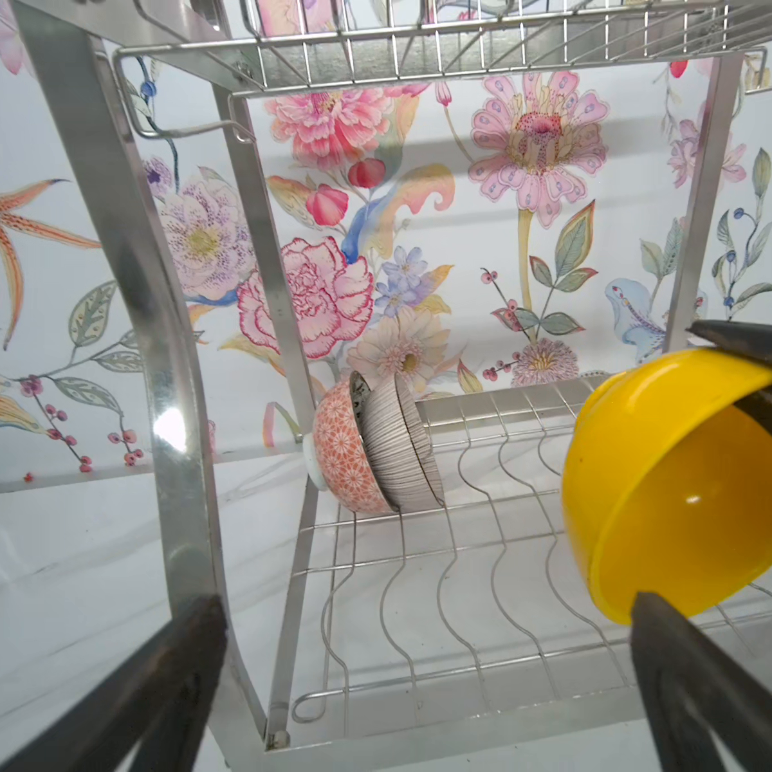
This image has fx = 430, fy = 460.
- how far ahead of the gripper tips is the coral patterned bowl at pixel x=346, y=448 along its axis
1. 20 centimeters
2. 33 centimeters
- 1
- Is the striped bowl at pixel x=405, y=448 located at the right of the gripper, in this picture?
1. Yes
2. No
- 2
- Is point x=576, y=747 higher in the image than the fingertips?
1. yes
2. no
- 2
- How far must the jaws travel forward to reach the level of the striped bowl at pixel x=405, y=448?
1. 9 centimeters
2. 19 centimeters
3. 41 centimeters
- 2
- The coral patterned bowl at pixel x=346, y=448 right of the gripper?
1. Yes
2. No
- 2
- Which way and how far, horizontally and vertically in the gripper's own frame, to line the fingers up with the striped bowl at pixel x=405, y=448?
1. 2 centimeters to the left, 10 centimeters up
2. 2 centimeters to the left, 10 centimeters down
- 2
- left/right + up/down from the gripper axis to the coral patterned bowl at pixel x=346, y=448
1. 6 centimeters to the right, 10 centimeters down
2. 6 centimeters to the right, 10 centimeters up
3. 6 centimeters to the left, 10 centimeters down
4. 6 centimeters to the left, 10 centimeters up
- 3
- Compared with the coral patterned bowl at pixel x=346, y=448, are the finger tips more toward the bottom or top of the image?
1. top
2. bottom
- 2
